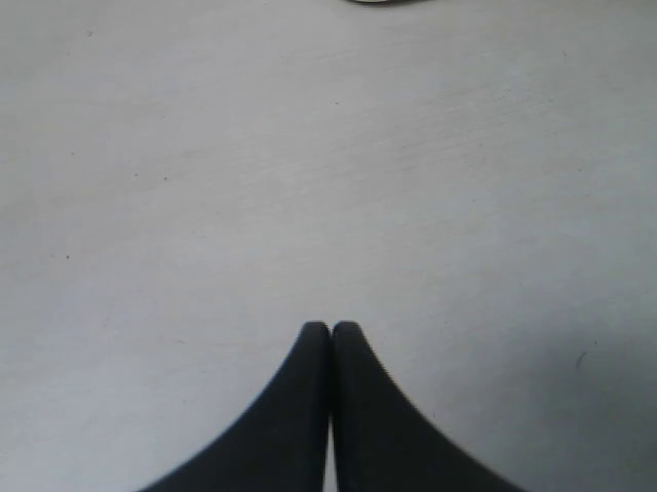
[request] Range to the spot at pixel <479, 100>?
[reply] 27.9 cm
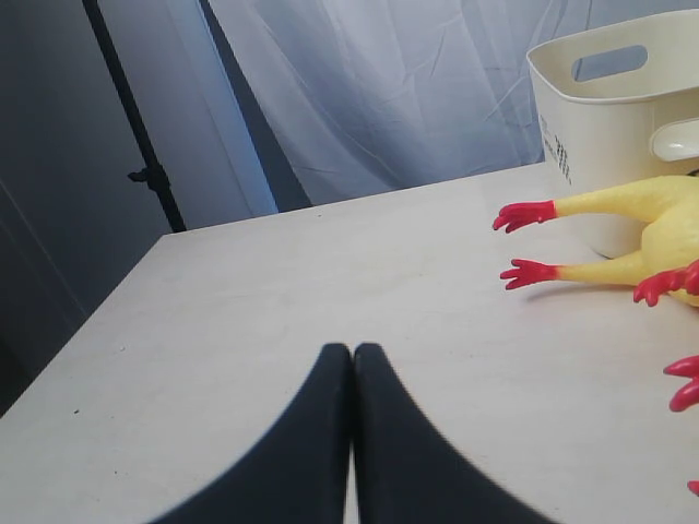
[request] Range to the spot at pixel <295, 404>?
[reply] 8.8 cm
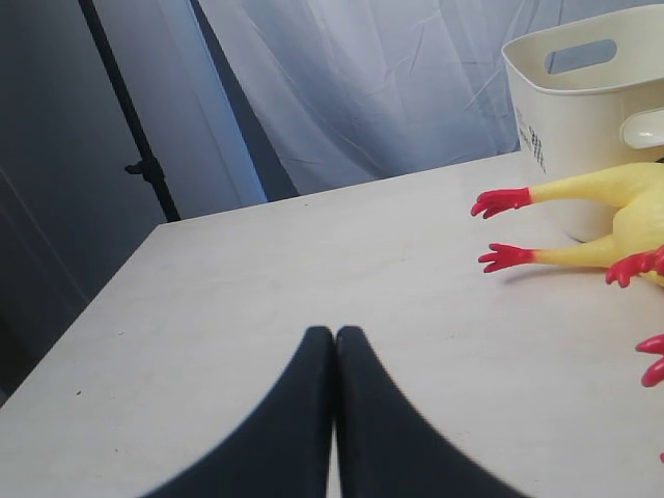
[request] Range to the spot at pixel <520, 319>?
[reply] 39.7 cm
